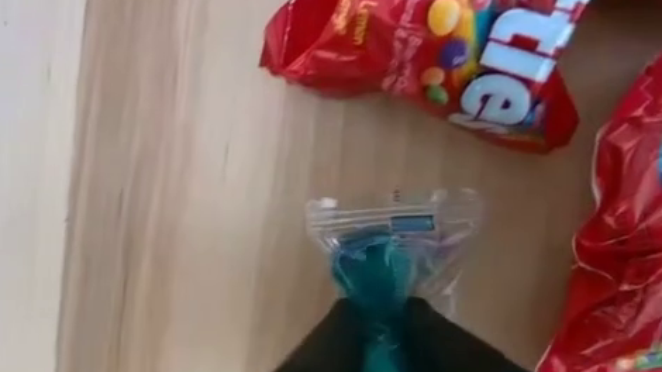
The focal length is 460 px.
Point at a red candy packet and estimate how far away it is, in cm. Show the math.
Pixel: (447, 45)
Endpoints: (268, 68), (554, 68)
Size in the image = 554 - 268 = 286 px
True size ≈ 5.0 cm
Depth = focal length · true size / size in the image = 460 · 5.0 / 286 = 8.0 cm
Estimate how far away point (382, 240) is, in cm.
9.8
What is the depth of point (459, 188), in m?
0.099
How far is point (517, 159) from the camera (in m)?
0.098
